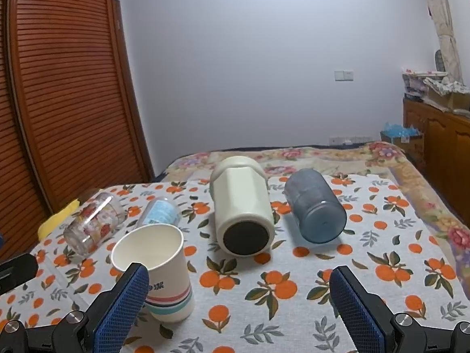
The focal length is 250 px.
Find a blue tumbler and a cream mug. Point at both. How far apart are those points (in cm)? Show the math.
Blue tumbler: pixel (315, 209), depth ~ 28.4 cm
Cream mug: pixel (242, 209), depth ~ 27.8 cm
Difference in the image plane ~ 8.6 cm
Depth difference = 28.4 - 27.8 = 0.6 cm
Total distance = sqrt(difference in the image plane**2 + depth difference**2) = sqrt(8.6**2 + 0.6**2) = 8.6 cm
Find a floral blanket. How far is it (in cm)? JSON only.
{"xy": [400, 160], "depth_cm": 107.0}
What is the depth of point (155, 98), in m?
2.203
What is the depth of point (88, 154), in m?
0.983
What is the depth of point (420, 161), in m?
1.560
